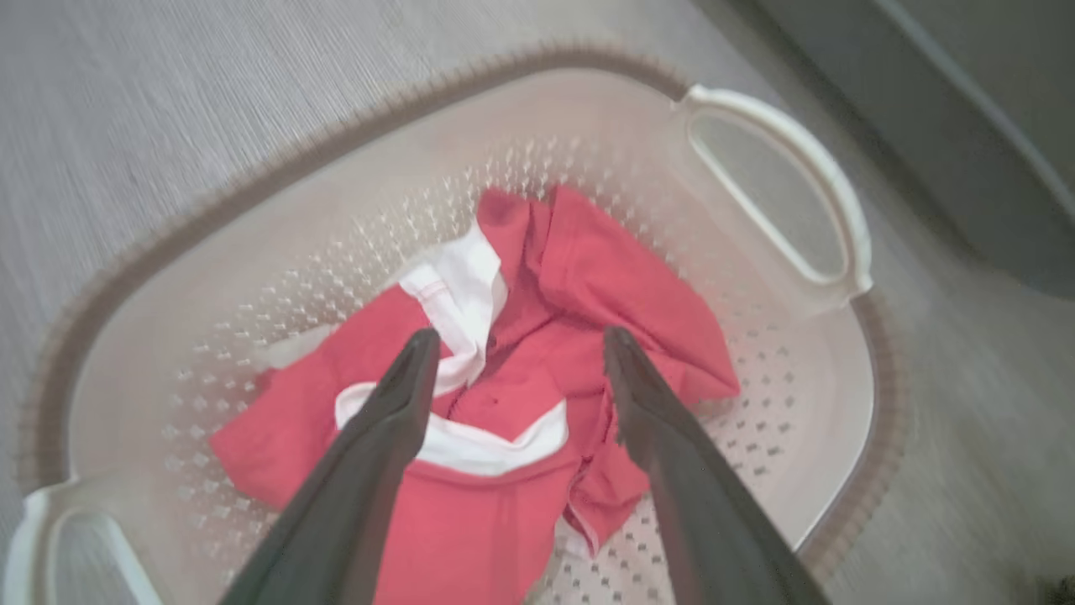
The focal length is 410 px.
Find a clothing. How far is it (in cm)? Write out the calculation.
Location: (622, 285)
Endpoints: (369, 302), (621, 526)
Span in the image = √((621 - 369)² + (526 - 302)²) = 337 px
True span ≈ 18.9 cm
Distance from the camera = focal length × true span / span in the image = 410 × 18.9 / 337 = 23.0 cm
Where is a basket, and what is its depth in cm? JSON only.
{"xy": [252, 193], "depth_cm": 15.7}
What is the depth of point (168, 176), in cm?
32.0
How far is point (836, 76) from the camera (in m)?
0.34
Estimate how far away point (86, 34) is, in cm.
34.7
